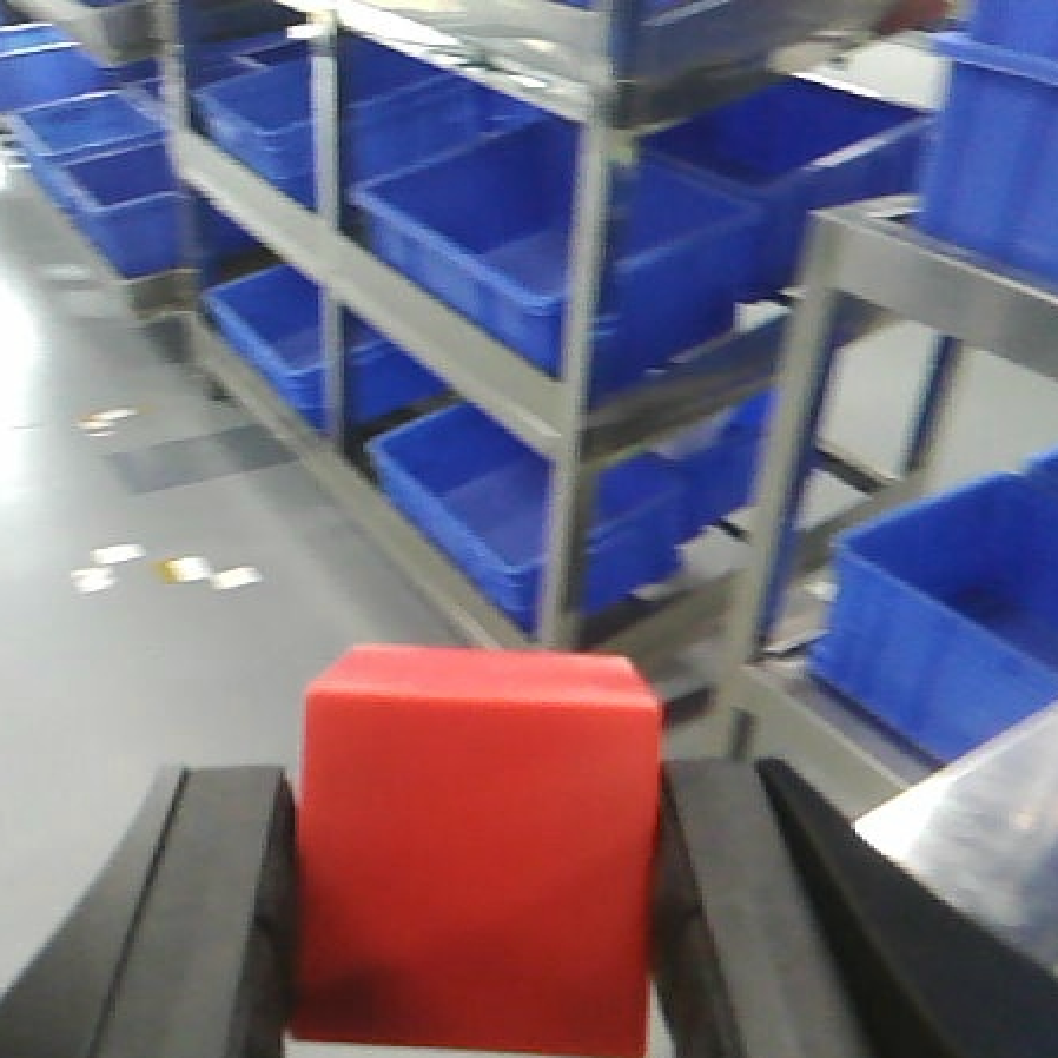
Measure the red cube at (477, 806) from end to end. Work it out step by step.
True size ≈ 3.9 cm
Edges: (466, 1047), (485, 652)
Size in the image = sqrt((485 - 466)^2 + (1047 - 652)^2) = 395 px
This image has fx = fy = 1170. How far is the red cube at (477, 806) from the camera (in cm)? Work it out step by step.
Distance = focal length * true size / size in the image = 1170 * 3.9 / 395 = 11.6 cm
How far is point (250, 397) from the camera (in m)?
2.20
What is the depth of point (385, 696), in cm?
10.7
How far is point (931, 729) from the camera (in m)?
1.14
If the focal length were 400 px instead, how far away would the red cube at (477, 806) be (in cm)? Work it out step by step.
Distance = focal length * true size / size in the image = 400 * 3.9 / 395 = 3.9 cm
